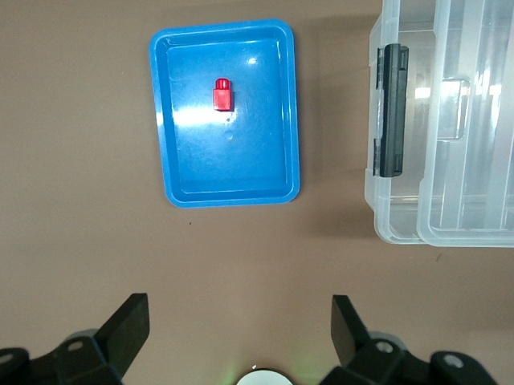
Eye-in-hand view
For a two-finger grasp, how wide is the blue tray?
262 mm
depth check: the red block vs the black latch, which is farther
the red block
